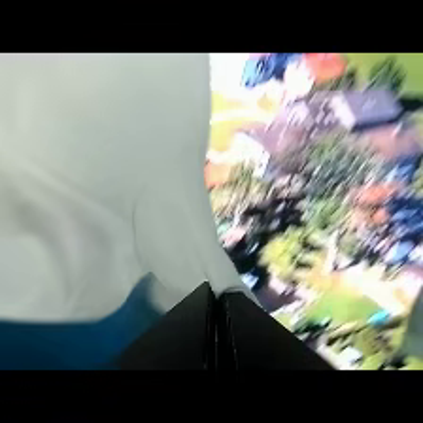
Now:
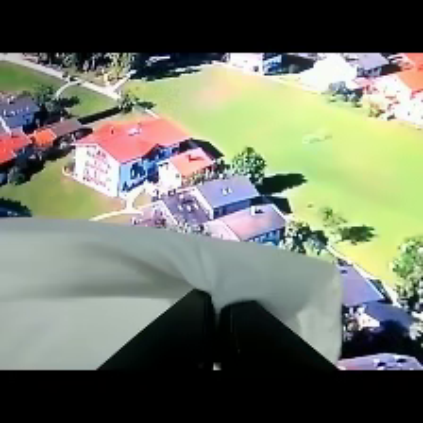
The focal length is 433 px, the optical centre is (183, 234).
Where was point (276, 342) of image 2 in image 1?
on the gripper
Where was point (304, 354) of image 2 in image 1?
on the gripper
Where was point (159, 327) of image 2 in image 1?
on the gripper
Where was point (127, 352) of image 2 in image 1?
on the gripper
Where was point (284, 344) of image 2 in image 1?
on the gripper
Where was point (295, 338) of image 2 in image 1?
on the gripper
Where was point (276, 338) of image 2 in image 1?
on the gripper
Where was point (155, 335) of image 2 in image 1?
on the gripper
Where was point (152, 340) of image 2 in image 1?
on the gripper
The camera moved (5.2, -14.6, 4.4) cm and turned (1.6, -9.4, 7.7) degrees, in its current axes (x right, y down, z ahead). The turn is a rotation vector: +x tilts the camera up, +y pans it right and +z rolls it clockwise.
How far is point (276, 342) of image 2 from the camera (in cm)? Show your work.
In image 1: it moves with the camera, so can't triangulate
Depth by eye ≈ 11.7 cm
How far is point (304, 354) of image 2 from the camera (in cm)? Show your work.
In image 1: it moves with the camera, so can't triangulate
Depth by eye ≈ 11.1 cm
